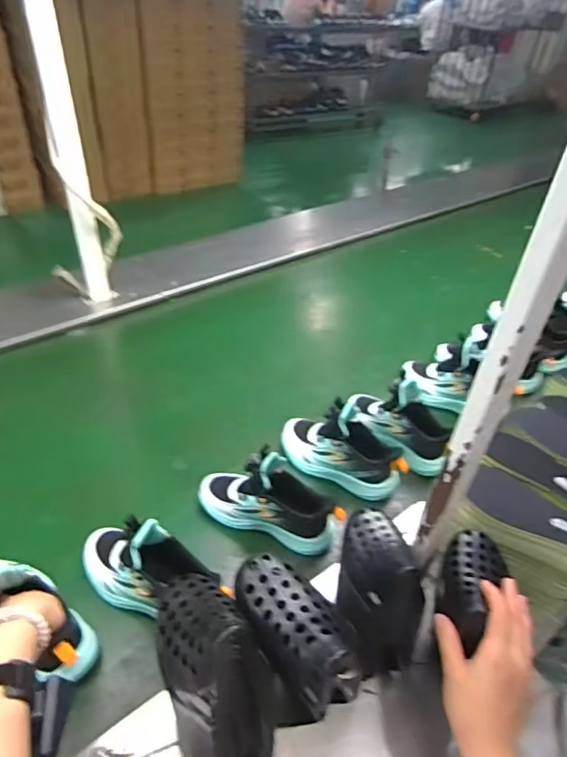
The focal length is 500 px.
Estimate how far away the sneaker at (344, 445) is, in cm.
80.4
